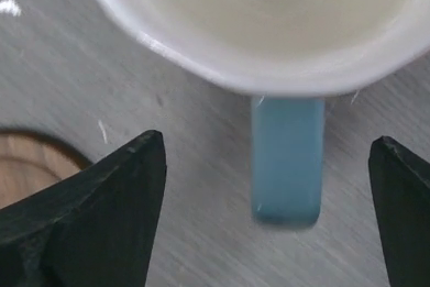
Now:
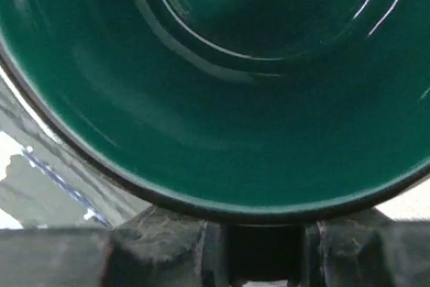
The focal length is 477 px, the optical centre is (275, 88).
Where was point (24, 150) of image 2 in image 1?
out of view
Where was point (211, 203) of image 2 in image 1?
on the gripper
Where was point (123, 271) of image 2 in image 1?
on the gripper
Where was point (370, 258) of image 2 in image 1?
on the gripper
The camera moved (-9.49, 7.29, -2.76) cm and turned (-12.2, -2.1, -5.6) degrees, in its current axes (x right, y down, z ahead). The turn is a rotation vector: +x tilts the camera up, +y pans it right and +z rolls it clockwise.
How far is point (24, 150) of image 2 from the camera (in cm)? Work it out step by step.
In image 1: out of view, so can't triangulate
Depth ~ 29.5 cm
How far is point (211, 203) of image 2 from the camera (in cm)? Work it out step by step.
In image 1: it moves with the camera, so can't triangulate
Depth ~ 8.8 cm
